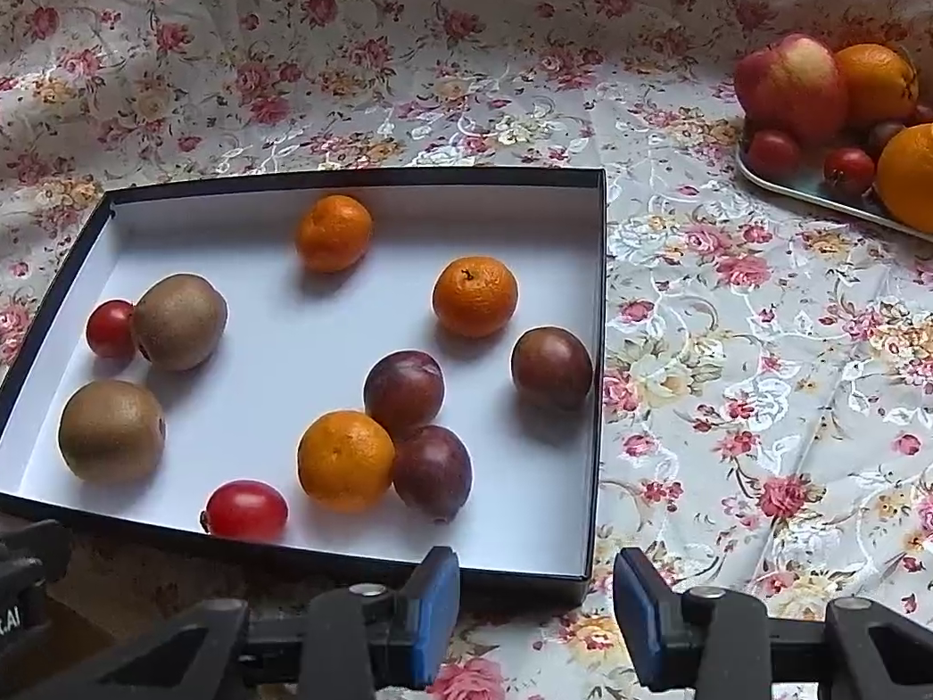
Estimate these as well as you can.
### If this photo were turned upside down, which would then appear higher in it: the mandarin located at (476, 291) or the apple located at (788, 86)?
the mandarin

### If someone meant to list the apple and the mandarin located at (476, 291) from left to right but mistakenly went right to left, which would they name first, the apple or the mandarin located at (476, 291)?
the apple

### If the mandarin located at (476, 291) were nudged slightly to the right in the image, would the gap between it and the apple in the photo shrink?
yes

